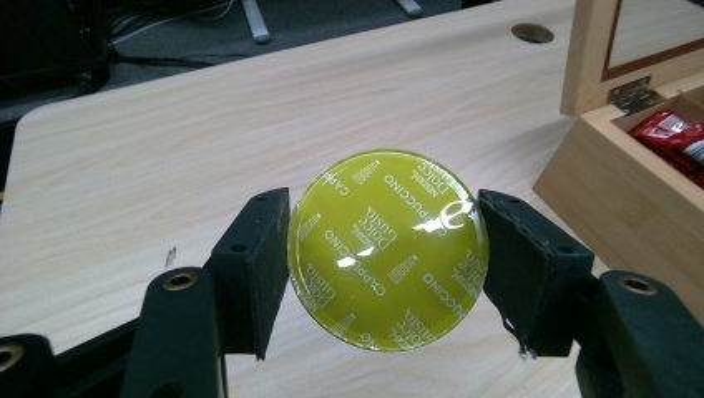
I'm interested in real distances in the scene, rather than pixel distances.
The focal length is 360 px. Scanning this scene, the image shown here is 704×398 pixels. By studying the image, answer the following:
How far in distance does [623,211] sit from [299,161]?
23.0 centimetres

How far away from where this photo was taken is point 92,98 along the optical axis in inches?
13.96

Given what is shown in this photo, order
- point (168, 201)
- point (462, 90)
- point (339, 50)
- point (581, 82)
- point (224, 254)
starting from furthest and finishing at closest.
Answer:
point (339, 50) > point (462, 90) > point (168, 201) > point (581, 82) > point (224, 254)

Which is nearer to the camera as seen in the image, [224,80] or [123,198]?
[123,198]

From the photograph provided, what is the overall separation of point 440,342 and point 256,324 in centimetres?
17.1

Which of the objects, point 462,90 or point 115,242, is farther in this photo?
point 462,90

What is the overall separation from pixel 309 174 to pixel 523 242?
0.23 m

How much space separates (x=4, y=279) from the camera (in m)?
0.24

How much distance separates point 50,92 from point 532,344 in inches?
76.11

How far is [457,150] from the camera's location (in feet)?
1.02

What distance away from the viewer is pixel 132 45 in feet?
5.45

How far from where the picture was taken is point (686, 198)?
0.19 m

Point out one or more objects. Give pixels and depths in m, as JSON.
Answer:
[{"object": "yellow-green capsule", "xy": [386, 249], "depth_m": 0.081}]

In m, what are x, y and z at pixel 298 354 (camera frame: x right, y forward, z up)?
(-0.031, 0.209, -0.090)

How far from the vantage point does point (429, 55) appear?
0.40m

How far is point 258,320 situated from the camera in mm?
70

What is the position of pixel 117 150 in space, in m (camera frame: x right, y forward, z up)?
(-0.204, 0.311, 0.043)

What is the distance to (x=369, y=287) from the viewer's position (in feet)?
0.26
